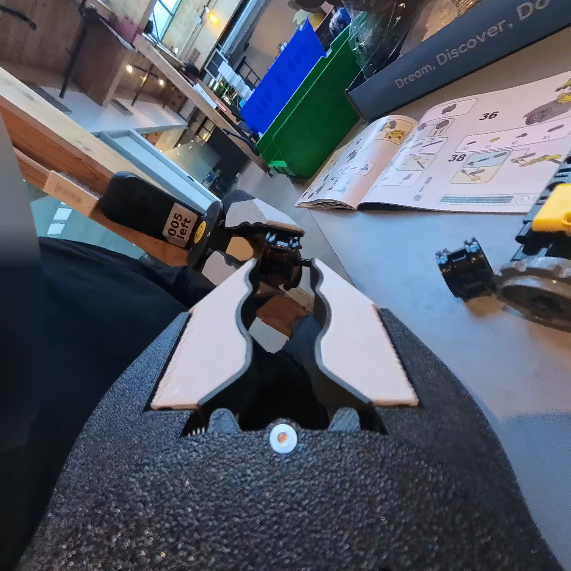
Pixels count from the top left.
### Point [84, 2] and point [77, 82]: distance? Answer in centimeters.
133.1 centimetres

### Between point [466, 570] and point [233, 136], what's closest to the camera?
point [466, 570]

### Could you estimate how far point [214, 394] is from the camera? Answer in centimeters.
6.4 centimetres

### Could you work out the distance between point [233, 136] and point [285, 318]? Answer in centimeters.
452.6 centimetres

